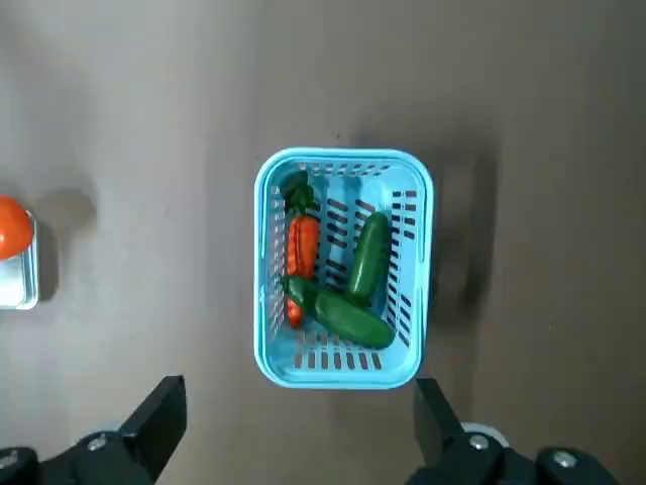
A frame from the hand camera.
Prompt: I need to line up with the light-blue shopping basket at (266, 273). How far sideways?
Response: 58 mm to the left, more or less.

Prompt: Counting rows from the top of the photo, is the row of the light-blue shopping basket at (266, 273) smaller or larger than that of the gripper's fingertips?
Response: The row number is smaller for the light-blue shopping basket at (266, 273).

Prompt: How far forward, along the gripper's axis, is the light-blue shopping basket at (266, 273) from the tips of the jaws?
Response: The light-blue shopping basket at (266, 273): 293 mm.

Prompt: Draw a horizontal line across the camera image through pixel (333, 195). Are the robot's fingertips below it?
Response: Yes.

